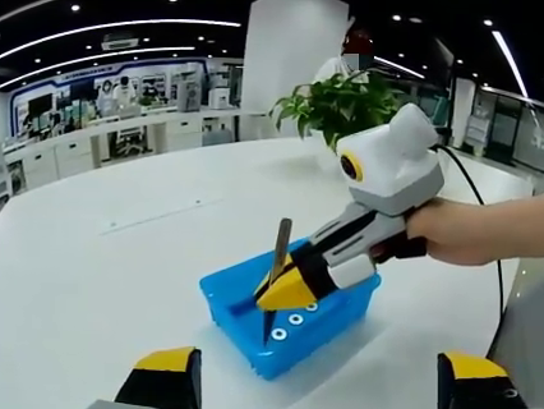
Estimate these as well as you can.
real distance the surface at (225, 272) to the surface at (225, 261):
0.110 meters
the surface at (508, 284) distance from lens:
0.305 meters
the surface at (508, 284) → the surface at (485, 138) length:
5.359 meters
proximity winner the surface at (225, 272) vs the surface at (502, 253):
The surface at (502, 253)
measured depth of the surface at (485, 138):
3.905 meters
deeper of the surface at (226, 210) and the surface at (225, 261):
The surface at (226, 210)
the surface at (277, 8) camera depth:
2.614 meters
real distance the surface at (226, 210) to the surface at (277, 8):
3.128 meters
